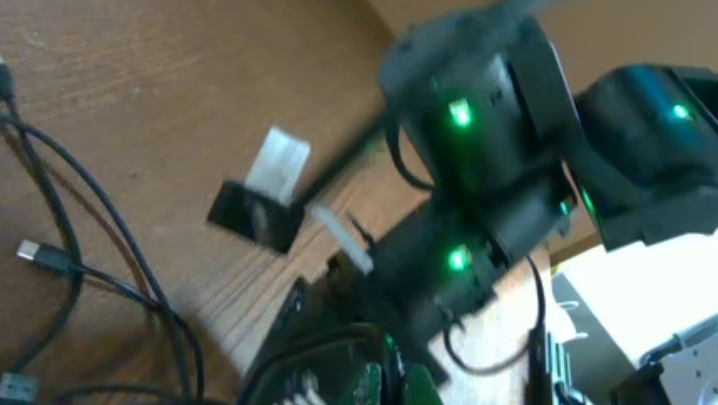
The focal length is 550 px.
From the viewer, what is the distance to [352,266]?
0.780 feet

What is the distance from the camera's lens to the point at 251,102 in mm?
491

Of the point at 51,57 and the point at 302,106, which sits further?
the point at 302,106

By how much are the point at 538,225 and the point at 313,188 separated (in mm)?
111

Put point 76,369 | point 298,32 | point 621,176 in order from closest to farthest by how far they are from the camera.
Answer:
point 621,176
point 76,369
point 298,32

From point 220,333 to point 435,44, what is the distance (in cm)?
21.3

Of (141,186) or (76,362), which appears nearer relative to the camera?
(76,362)

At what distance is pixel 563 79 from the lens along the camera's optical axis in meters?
0.220

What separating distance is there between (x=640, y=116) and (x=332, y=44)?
0.517 m

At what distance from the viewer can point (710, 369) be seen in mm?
435

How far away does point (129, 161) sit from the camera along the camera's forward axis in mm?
350

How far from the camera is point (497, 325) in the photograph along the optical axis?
2.119 feet

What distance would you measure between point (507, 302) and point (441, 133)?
53.2 centimetres

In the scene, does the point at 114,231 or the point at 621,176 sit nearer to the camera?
the point at 621,176

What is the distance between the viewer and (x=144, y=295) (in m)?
0.307

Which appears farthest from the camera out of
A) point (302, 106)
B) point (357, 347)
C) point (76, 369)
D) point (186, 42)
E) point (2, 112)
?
point (302, 106)

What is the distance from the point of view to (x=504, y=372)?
0.593 m

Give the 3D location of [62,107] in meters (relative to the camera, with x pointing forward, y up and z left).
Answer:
(0.333, 0.056, 0.173)

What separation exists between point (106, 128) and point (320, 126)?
0.812 ft

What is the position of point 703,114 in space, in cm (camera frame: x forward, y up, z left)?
(23.9, 4.1, -16.0)

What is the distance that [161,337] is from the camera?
302 mm

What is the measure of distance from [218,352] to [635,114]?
10.19 inches

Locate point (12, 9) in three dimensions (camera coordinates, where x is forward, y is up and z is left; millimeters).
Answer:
(343, 117, 208)
